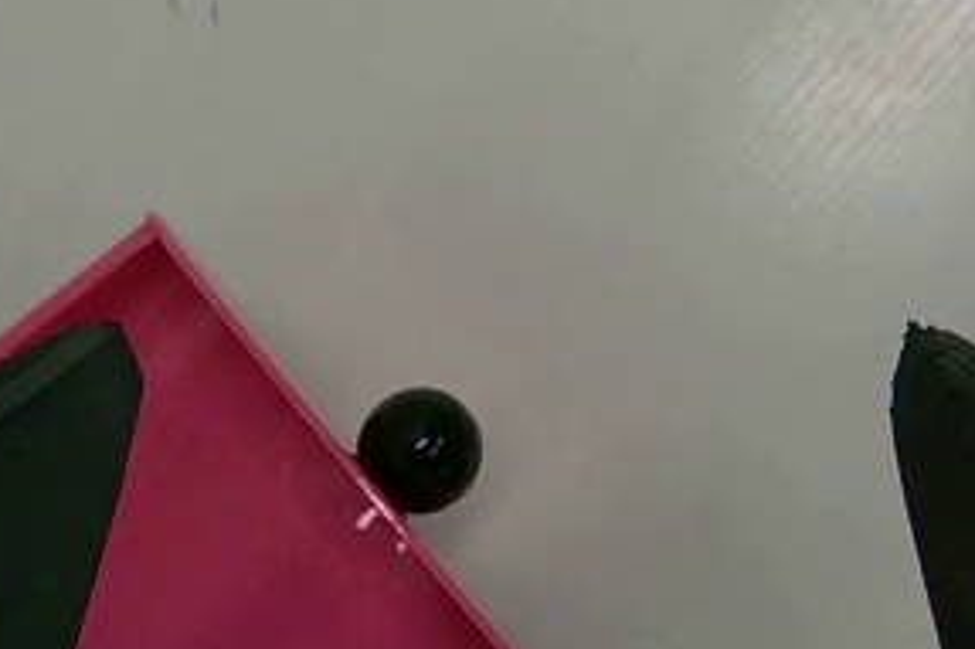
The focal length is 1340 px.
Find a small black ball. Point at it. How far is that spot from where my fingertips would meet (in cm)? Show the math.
Where the fingertips would meet: pixel (499, 357), depth ≈ 14.9 cm
Small black ball: pixel (419, 450), depth ≈ 32.1 cm
Ahead = object depth − fingertip depth = 32.1 − 14.9 = 17.2 cm
Right of the fingertips ≈ -2.7 cm
Down from the fingertips ≈ 4.4 cm
Straight-line distance = √(ahead² + right² + down²) = √(17.2² + (-2.7)² + 4.4²) = 18.0 cm
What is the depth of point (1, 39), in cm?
47.8
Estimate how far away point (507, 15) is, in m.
0.45
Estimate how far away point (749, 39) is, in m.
0.44
